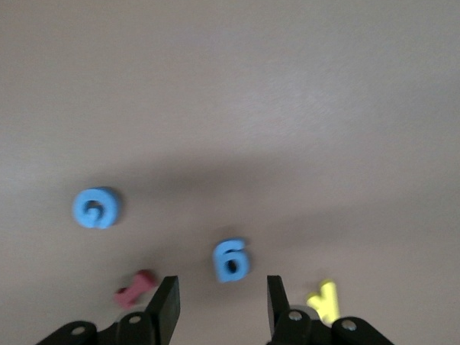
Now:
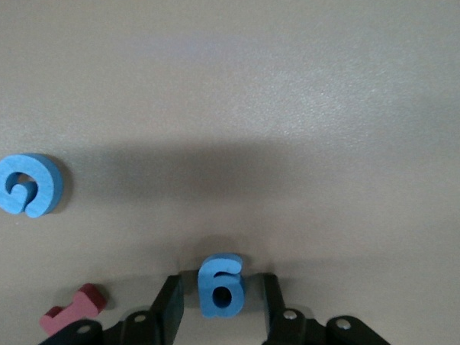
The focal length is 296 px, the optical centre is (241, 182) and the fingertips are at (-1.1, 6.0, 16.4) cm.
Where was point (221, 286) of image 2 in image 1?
[230, 259]
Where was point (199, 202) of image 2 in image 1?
[212, 204]
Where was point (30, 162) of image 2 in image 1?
[97, 193]
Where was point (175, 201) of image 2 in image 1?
[196, 205]
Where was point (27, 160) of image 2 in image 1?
[95, 192]
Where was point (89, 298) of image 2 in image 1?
[144, 279]
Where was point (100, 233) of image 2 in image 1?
[147, 234]
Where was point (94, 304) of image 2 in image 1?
[148, 283]
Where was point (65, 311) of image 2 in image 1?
[128, 289]
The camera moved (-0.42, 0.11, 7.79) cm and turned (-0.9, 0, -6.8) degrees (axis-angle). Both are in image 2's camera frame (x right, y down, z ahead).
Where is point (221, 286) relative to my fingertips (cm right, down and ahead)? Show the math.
In image 1: (230, 259)
Lens distortion: small
Corrected for the turn = (230, 259) rotated by (0.9, 0, 6.8) degrees = (221, 252)
Parallax in y = 252 - 286 = -34 px
Pixels from centre = 252 - 182 = 70 px
Depth = (focal length * move down - pixels from centre * move ahead) / parallax = (296 * 0.11 - 70 * 7.79) / (-34) = (32.56 - 545.3) / (-34) = -512.74 / (-34) = 15.1 cm
Right of the camera = (x - centre x) * depth / focal length = (221 - 241) * 15.1 / 296 = -1.0 cm
Down from the camera = (y - centre y) * depth / focal length = (286 - 182) * 15.1 / 296 = 5.3 cm
From the fingertips = (right, down, depth) - fingertips = (-1.0, 5.3, 15.1) - (-1.1, 6.0, 16.4) = (0.1, -0.7, -1.3) cm
Between the fingers? yes
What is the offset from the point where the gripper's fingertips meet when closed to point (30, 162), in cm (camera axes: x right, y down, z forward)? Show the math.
In image 1: (97, 193)
Lens distortion: small
Corrected for the turn = (97, 193) rotated by (0.9, 0, 6.8) degrees = (97, 171)
Parallax in x = 97 - 30 = 67 px
Pixels from centre = 97 - 241 = -144 px
Depth = (focal length * move right - pixels from centre * move ahead) / parallax = (296 * (-0.42) - (-144) * 7.79) / 67 = (-124.32 - (-1121.76)) / 67 = 997.44 / 67 = 14.9 cm
Right of the camera ~ -10.8 cm
Down from the camera ~ -1.0 cm
From the fingertips = (right, down, depth) - fingertips = (-10.8, -1.0, 14.9) - (-1.1, 6.0, 16.4) = (-9.7, -7.0, -1.5) cm
Between the fingers? no
